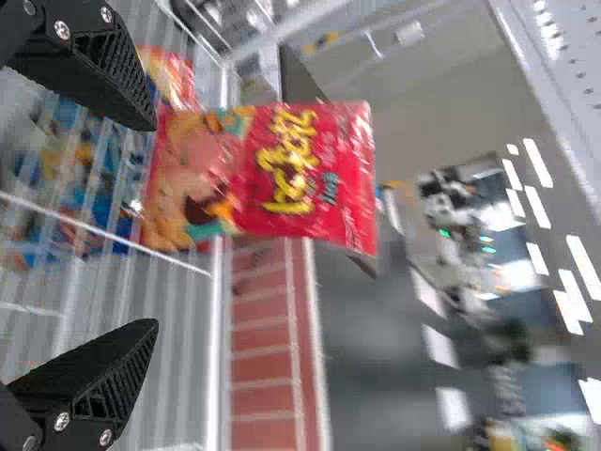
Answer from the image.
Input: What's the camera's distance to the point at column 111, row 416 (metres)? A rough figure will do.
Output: 0.12 m
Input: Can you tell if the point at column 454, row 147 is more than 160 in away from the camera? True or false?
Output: false
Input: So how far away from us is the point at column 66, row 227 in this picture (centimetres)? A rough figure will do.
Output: 41 cm
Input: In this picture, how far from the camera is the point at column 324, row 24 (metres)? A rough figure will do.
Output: 2.25 m
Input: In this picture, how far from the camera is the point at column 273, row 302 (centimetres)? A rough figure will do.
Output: 36 cm
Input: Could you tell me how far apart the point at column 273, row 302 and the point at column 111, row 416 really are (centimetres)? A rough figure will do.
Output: 25 cm
